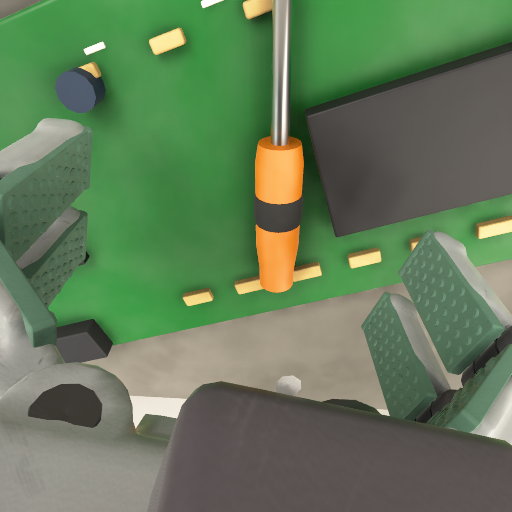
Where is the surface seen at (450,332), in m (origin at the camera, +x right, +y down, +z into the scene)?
(0.056, 0.022, 0.108)

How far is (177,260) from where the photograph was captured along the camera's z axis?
0.617ft

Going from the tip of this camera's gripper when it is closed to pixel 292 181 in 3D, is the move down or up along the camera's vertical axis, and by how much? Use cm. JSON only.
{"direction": "up", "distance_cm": 2.4}

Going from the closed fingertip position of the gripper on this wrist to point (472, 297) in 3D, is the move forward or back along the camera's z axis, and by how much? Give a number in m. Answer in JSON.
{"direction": "back", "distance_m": 0.033}

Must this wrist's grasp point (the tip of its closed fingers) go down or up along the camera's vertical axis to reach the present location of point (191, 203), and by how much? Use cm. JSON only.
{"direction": "up", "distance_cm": 1.9}

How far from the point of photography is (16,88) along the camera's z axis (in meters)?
0.142

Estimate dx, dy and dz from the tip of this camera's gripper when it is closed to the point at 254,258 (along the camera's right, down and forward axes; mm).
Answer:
(2, 6, 50)

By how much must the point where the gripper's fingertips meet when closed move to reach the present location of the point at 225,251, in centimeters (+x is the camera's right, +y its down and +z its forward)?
(-1.3, 0.3, 4.8)

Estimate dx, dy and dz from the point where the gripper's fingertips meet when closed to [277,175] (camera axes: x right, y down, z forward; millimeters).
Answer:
(10, -25, 4)

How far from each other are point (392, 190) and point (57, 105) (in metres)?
0.135

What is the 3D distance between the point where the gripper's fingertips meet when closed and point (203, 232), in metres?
0.048

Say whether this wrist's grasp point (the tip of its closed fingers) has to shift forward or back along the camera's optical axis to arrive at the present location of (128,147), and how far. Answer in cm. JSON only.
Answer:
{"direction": "forward", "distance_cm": 1.9}

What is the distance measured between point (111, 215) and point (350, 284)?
121 mm

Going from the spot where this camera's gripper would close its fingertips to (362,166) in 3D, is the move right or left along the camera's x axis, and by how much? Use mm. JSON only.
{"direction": "right", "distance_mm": 43}

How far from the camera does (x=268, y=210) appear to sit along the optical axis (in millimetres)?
149

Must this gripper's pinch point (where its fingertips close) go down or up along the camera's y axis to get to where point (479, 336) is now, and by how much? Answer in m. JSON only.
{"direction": "down", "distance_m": 0.025}

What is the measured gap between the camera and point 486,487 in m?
0.029

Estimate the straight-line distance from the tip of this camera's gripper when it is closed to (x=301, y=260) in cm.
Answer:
5.6

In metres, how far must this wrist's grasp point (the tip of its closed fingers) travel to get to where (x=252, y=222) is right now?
0.039

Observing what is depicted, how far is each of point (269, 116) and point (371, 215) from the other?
0.058 metres
